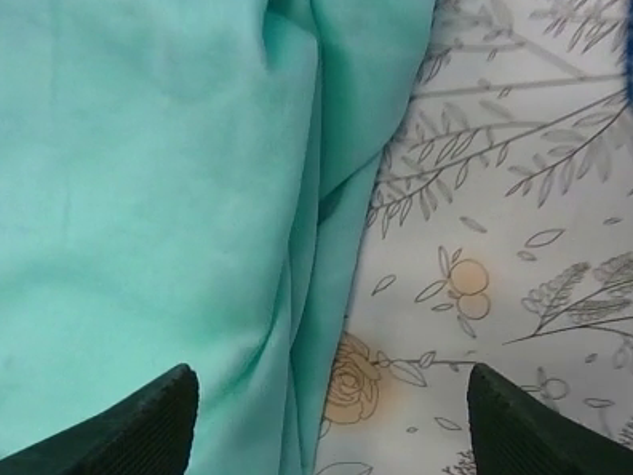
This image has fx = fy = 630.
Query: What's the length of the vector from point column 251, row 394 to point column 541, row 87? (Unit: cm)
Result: 10.6 cm
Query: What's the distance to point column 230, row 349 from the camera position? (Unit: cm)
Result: 16.2 cm
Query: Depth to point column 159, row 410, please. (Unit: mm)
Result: 116 mm
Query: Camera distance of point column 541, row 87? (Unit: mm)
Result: 152 mm
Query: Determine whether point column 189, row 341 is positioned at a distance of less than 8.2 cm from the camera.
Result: no
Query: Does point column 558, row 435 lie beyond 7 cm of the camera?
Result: yes
